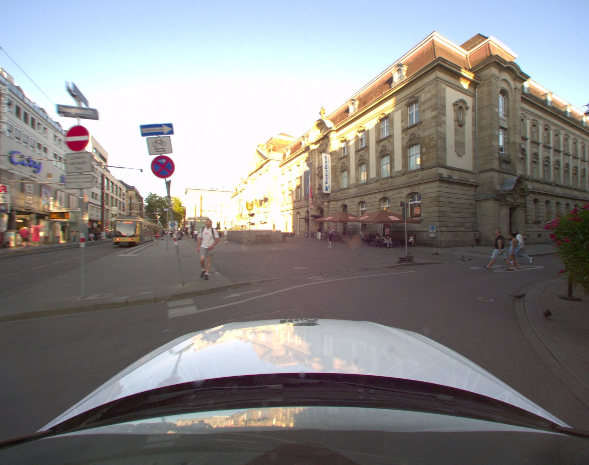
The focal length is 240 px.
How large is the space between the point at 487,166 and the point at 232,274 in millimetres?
27871

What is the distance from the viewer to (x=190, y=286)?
6147 mm

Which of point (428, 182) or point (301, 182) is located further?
point (301, 182)

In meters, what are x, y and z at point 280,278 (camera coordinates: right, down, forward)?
(-0.47, 1.49, 7.89)

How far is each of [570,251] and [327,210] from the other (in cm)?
3368

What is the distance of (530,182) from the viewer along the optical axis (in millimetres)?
28081

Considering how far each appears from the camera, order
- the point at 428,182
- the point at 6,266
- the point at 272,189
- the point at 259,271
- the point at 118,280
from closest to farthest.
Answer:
the point at 118,280 < the point at 259,271 < the point at 6,266 < the point at 428,182 < the point at 272,189

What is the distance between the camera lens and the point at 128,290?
5.84 m

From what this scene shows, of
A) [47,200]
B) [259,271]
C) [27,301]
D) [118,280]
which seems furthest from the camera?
[47,200]

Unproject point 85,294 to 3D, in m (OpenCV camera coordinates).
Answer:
(-4.75, 1.38, 5.45)

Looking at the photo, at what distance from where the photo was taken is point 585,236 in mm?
2870

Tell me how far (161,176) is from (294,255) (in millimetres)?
9331

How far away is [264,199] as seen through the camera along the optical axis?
192ft

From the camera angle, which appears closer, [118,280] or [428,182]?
[118,280]

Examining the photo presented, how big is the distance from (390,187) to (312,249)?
45.8ft

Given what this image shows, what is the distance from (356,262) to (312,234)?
2358cm

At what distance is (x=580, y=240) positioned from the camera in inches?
123

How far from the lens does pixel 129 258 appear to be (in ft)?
39.3

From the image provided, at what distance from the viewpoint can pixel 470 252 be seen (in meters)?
18.0

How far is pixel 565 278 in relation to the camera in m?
3.38

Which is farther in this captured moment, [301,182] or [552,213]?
[301,182]

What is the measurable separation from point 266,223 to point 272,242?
107 ft

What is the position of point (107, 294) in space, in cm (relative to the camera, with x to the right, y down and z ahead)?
(-419, 138, 537)
